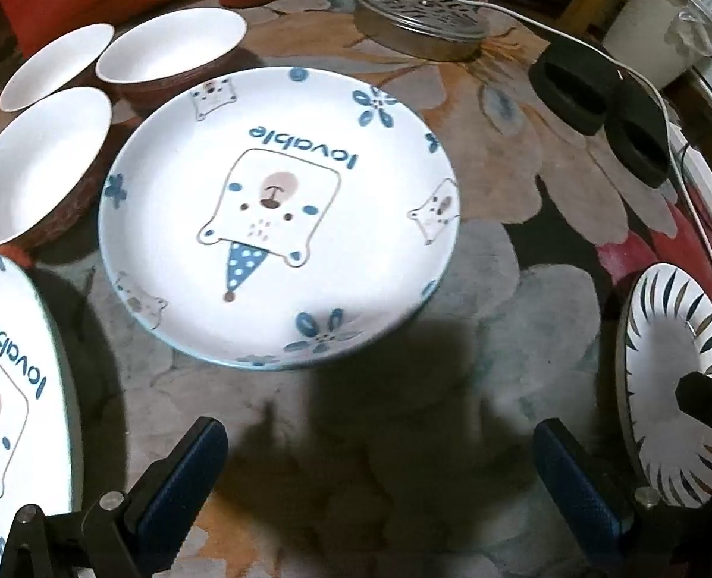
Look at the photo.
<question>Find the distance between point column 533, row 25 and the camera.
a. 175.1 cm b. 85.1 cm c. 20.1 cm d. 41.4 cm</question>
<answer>d</answer>
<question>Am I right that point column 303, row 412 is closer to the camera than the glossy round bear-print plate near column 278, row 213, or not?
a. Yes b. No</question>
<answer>a</answer>
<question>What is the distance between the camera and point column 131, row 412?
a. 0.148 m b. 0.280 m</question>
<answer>a</answer>
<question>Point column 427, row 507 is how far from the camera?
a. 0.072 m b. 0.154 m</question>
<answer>b</answer>
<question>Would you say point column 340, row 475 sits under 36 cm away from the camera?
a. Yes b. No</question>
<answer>a</answer>
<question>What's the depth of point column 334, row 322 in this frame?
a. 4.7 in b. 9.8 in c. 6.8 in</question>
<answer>c</answer>
